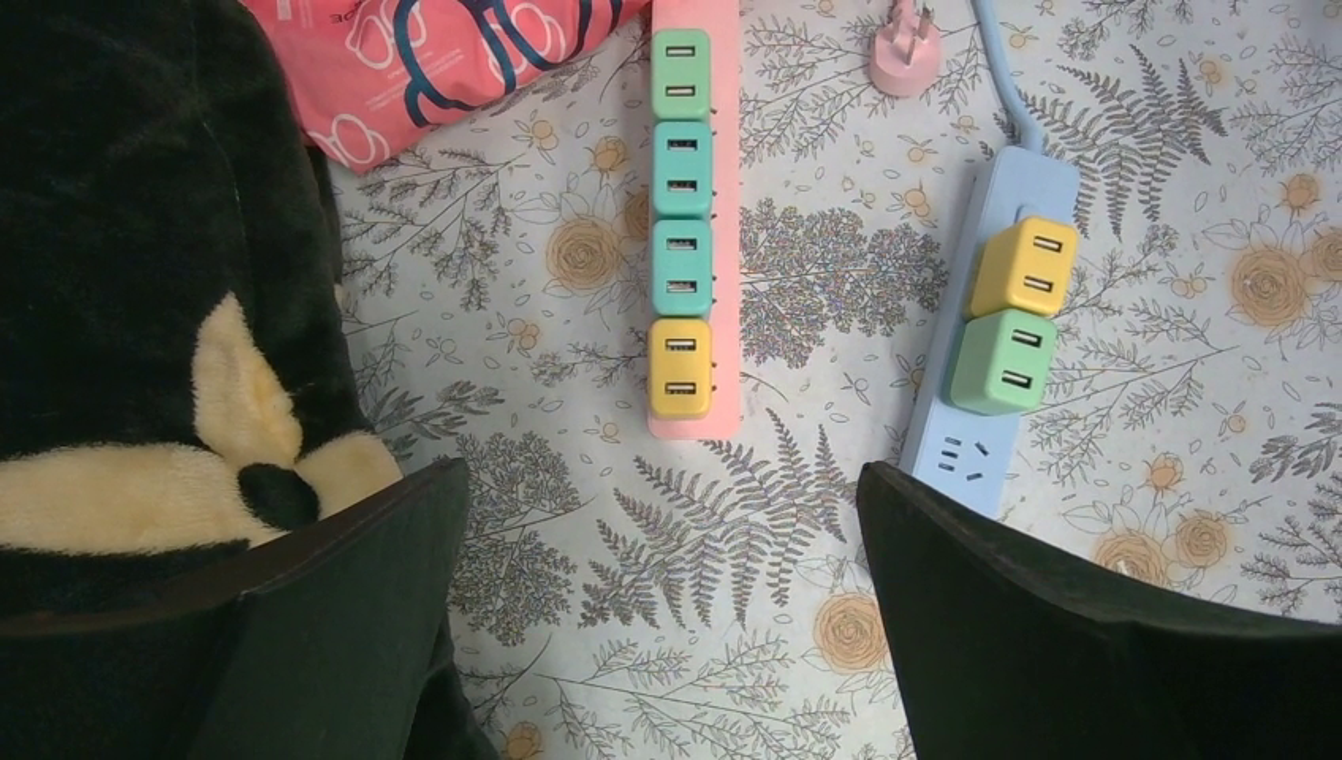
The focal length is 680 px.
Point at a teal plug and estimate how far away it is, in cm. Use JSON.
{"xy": [1008, 341], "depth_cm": 28.1}
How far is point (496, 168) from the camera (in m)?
0.360
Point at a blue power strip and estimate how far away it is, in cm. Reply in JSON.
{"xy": [1027, 186], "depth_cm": 33.5}
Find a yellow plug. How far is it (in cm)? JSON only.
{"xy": [1027, 260], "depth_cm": 28.5}
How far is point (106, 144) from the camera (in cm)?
21.9
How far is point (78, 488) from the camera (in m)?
0.184
